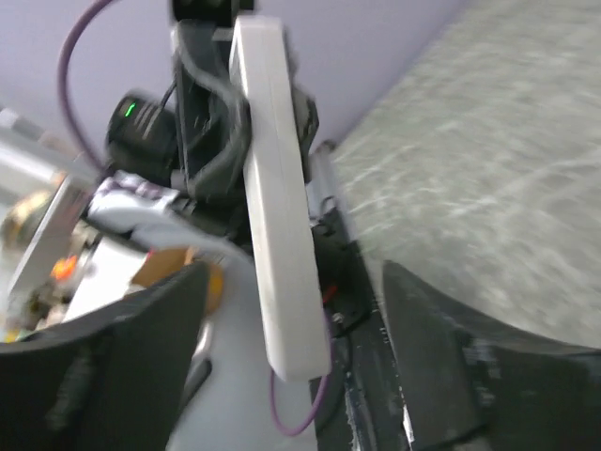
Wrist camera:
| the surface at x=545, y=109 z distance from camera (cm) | 35 |
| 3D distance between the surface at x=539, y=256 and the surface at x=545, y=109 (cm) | 15 |
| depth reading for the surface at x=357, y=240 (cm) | 49 |
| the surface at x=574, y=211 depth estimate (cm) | 29 |
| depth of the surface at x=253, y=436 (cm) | 47 |
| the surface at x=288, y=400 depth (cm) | 45 |
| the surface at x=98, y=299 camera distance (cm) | 214 |
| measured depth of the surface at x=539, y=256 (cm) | 29 |
